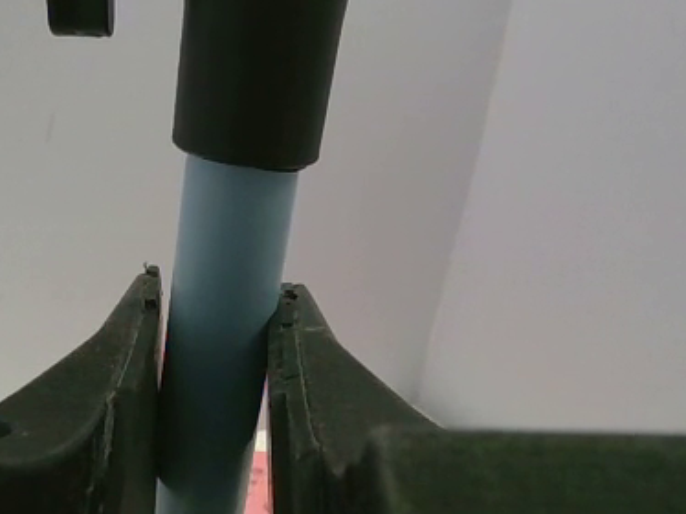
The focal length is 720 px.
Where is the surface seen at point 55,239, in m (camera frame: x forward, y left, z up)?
(0.598, 0.248, 0.015)

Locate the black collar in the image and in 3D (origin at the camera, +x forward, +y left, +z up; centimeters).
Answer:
(257, 65), at (10.7, 1.3, 2.9)

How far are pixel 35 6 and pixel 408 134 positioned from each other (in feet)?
1.45

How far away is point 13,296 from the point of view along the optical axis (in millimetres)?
593

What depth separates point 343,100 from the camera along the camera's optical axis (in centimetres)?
74.5

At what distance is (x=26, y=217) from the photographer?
573mm

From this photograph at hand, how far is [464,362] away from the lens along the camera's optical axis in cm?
95.3

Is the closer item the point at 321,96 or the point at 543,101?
the point at 321,96

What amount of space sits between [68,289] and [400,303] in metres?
0.44

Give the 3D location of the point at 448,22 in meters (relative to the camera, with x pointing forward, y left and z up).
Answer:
(0.800, -0.116, 0.260)

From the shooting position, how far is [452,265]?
963 millimetres

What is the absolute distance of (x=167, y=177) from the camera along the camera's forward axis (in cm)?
64.4

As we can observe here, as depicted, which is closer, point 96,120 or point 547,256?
point 96,120

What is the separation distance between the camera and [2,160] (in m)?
0.54

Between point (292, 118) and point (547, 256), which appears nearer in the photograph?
point (292, 118)

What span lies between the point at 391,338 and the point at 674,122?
1.339 feet

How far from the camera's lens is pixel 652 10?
755 millimetres

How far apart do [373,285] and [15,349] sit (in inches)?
16.67
